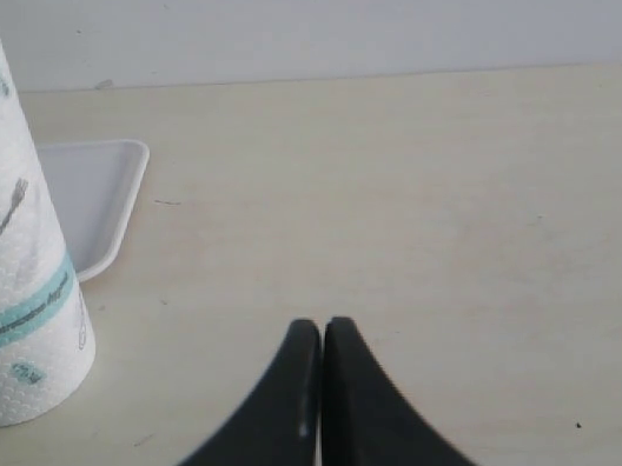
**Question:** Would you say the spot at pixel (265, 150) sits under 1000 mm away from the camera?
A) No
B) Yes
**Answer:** B) Yes

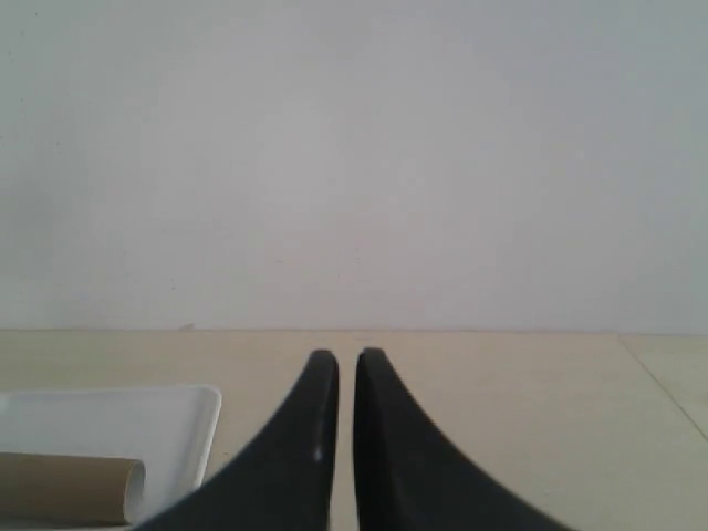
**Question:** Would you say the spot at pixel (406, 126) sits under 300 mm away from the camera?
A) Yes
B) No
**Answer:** B) No

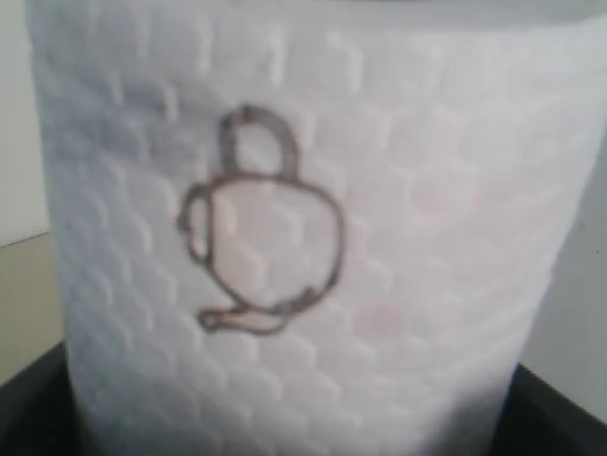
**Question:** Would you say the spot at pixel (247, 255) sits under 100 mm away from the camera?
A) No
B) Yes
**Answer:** B) Yes

